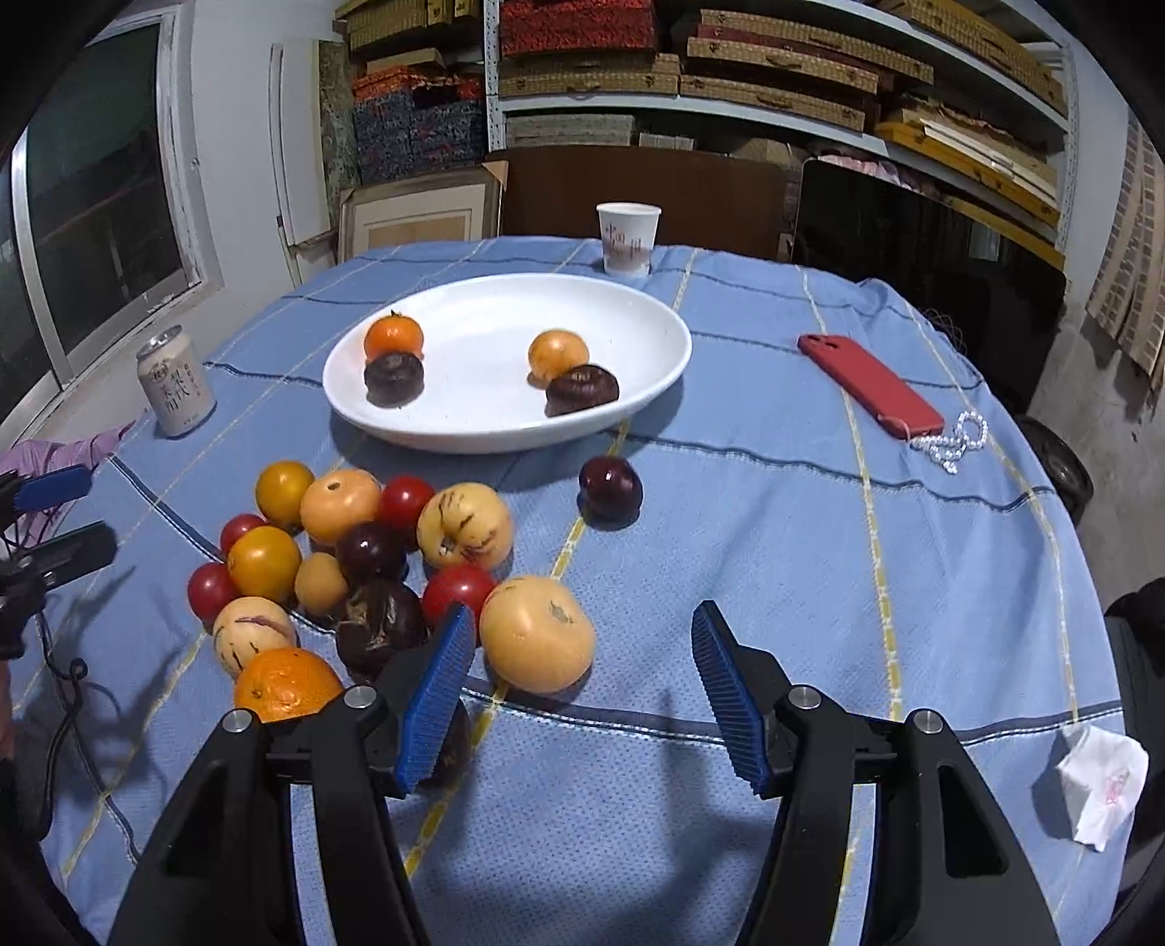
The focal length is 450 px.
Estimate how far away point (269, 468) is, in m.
0.197
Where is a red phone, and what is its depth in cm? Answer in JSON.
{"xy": [843, 359], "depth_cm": 33.1}
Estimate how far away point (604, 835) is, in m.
0.117
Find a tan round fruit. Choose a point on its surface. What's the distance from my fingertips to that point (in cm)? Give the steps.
Where the fingertips would meet: at (589, 620), depth: about 12.9 cm
Tan round fruit: at (536, 632), depth: about 13.9 cm
Ahead = object depth - fingertip depth = 13.9 - 12.9 = 1.0 cm
Right of the fingertips: about -1.7 cm
Down from the fingertips: about 0.7 cm
Total distance = sqrt(ahead^2 + right^2 + down^2) = sqrt(1.0^2 + (-1.7)^2 + 0.7^2) = 2.1 cm
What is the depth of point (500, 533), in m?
0.177
